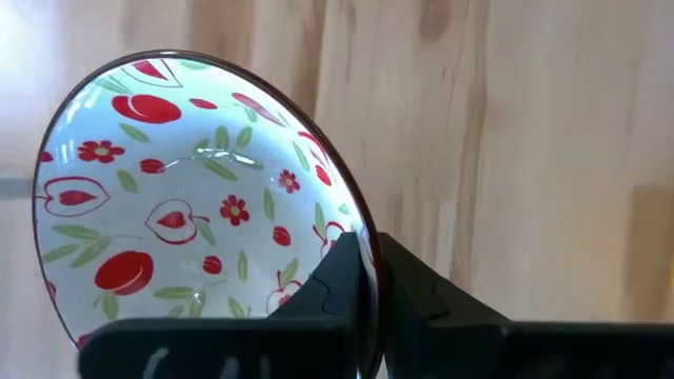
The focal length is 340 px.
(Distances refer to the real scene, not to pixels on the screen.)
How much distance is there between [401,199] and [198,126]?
0.12 m

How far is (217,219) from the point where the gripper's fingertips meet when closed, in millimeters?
72

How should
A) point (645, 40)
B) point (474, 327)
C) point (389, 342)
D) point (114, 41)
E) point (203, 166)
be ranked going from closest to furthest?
point (474, 327) → point (389, 342) → point (203, 166) → point (645, 40) → point (114, 41)

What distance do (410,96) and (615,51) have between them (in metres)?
0.12

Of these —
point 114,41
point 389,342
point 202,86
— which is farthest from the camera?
point 114,41

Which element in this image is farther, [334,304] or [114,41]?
[114,41]

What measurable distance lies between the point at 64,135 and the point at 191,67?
6.3cm

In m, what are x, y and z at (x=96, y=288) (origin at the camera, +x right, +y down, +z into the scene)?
(-0.100, 0.040, 0.138)

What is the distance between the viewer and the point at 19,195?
0.22 metres

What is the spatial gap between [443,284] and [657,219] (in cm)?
19.2

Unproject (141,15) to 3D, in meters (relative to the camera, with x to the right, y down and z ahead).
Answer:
(-0.127, -0.114, 0.217)

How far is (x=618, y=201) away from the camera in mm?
189

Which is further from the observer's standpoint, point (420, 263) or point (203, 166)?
point (203, 166)

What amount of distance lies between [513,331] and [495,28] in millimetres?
207

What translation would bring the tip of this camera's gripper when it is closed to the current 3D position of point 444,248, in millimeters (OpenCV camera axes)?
(51, 14, 88)

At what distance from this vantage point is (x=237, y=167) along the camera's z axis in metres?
0.14

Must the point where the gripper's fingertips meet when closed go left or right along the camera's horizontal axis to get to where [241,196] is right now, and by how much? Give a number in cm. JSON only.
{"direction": "left", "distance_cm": 5.0}

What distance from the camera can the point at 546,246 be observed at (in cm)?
19.2

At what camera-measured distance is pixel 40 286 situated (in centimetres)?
22.1

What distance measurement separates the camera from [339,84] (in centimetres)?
20.5

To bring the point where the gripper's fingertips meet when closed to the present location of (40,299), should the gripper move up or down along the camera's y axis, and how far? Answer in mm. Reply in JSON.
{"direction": "down", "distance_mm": 51}

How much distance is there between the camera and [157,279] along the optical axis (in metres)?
0.14

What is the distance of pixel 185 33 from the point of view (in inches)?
8.44

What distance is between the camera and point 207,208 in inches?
5.67

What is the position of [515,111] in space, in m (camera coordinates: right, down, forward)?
(0.101, -0.047, 0.195)

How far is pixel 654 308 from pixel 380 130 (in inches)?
7.12

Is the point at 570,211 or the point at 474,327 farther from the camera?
the point at 570,211
